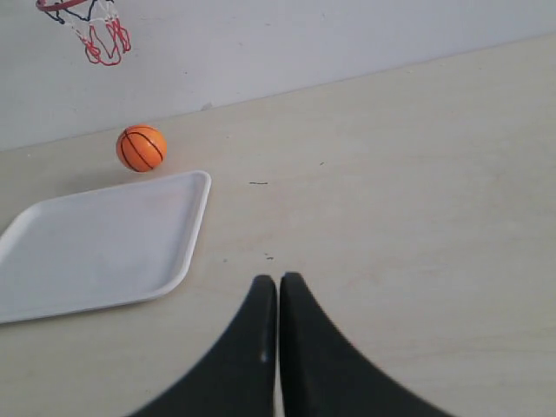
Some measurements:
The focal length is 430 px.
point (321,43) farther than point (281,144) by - 87 mm.
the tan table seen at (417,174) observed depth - 425 mm.
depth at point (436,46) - 630 mm.
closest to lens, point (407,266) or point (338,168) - Point (407,266).
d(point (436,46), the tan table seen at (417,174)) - 298 mm.
